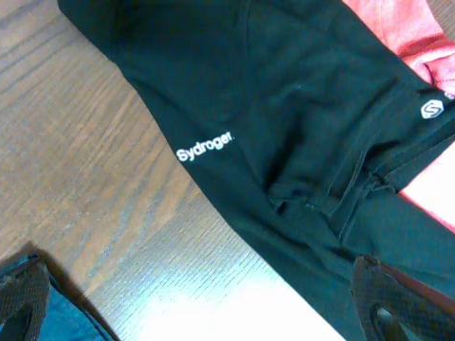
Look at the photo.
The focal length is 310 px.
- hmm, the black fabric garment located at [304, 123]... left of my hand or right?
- Hmm, right.
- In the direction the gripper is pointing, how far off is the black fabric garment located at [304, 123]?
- That'd be 21.3 centimeters.
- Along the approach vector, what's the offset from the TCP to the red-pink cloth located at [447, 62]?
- About 23.5 centimeters, forward only.
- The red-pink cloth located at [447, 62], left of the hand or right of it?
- Right.
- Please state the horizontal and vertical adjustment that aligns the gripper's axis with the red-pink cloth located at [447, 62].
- Shift 23.6 centimeters right and 4.4 centimeters up.
